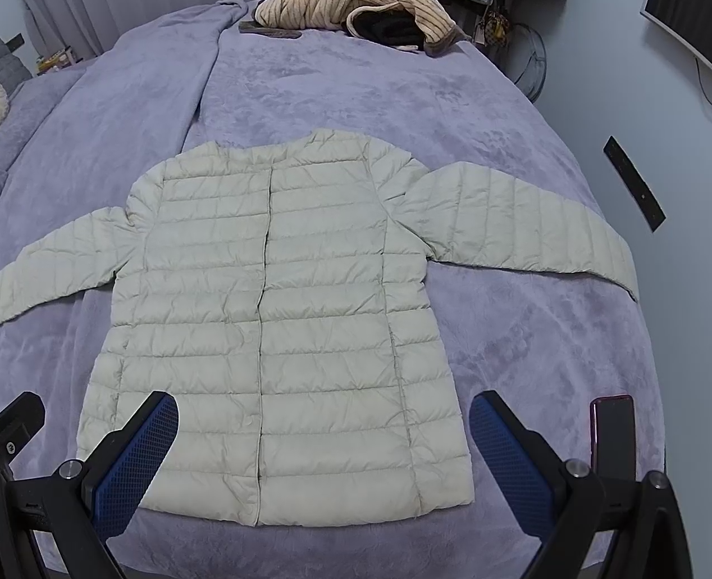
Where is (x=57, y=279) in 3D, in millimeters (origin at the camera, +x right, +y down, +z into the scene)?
(-449, -17, 372)

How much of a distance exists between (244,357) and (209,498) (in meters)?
0.15

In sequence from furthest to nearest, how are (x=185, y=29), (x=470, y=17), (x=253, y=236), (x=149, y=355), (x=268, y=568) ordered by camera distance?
(x=470, y=17) → (x=185, y=29) → (x=253, y=236) → (x=149, y=355) → (x=268, y=568)

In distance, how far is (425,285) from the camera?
1.361 ft

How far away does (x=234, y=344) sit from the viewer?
34.5 centimetres

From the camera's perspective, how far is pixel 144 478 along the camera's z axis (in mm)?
75

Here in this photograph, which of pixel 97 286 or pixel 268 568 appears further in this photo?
pixel 97 286

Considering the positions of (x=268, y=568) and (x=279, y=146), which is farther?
(x=279, y=146)

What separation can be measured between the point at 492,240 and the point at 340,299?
21.1cm

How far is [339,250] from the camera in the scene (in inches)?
16.35

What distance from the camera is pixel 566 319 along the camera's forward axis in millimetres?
375

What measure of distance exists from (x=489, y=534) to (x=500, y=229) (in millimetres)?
365

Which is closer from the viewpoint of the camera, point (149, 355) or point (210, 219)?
point (149, 355)

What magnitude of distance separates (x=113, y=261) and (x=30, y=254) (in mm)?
210

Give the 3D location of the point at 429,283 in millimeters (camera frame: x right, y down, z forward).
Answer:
(91, -8, 417)

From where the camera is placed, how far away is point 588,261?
386mm

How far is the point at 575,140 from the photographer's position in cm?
122.5

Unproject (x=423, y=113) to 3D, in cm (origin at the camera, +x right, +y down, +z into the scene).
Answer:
(13.3, -32.8, 57.4)

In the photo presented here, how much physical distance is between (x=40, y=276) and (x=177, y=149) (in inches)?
13.05

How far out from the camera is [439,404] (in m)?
0.32

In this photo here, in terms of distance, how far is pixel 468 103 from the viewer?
1.953 feet

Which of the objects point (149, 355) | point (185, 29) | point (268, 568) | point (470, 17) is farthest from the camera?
point (470, 17)

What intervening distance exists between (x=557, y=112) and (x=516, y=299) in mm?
1487
